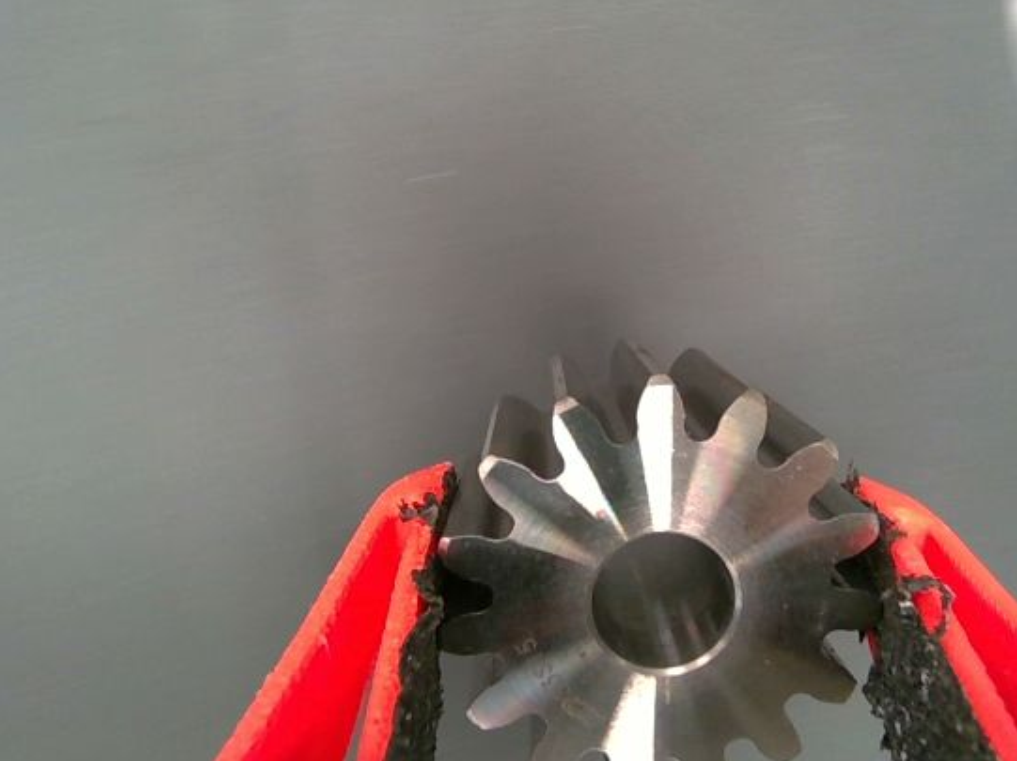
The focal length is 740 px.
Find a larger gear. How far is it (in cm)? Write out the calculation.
Pixel: (662, 587)
Edges: (442, 555), (852, 555)
Apparent span = 852 - 442 = 410 px
Actual span ≈ 4.4 cm
Distance = focal length * actual span / apparent span = 740 * 4.4 / 410 = 7.9 cm
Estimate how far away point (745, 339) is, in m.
0.177
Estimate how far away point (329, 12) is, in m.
0.153
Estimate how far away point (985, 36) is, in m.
0.171
